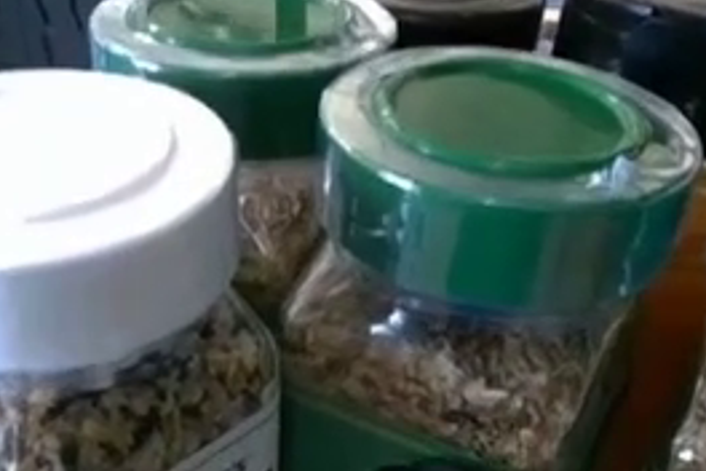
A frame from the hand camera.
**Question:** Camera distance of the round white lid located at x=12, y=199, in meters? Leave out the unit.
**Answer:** 0.079

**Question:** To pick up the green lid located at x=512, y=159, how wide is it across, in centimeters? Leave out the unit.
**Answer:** 3.7

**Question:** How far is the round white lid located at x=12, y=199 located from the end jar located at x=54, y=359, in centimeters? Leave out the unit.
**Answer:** 1.5

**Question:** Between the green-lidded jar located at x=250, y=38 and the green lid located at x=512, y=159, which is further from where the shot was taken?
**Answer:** green-lidded jar

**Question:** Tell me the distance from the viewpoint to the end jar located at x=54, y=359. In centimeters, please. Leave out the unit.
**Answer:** 7.9

